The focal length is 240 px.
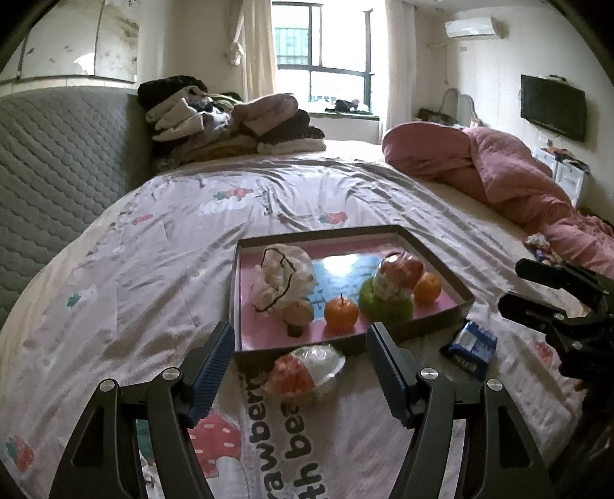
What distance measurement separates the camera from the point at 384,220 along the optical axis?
520mm

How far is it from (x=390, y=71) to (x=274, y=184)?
9.277 ft

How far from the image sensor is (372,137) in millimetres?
2834

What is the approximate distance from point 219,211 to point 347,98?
3.44m

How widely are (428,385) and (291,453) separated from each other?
0.505 ft

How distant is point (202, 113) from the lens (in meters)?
1.06

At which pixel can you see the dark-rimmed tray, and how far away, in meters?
[244, 246], 0.392 meters

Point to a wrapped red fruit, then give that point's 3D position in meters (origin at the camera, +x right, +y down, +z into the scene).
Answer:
(398, 275), at (0.102, 0.028, 0.252)

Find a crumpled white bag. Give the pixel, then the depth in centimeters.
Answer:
(281, 278), 28.5 centimeters

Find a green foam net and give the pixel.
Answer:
[388,308]

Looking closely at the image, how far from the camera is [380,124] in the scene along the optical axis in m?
2.74

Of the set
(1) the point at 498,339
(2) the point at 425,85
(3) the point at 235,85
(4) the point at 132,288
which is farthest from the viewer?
(2) the point at 425,85

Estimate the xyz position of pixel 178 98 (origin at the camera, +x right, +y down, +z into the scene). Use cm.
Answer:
(-70.2, -85.1, 99.3)

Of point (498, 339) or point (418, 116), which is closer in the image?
point (498, 339)

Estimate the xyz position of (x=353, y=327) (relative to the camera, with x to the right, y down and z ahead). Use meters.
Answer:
(0.054, 0.090, 0.262)

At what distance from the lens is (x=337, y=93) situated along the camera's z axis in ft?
9.92

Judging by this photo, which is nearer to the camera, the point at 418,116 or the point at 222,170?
the point at 222,170

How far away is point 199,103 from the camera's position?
1.11 m

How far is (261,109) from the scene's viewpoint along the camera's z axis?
1099 mm

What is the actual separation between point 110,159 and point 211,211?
26.94 inches

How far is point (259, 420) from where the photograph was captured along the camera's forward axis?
170 millimetres

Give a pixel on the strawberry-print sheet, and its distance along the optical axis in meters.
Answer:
(151, 249), 0.404 meters
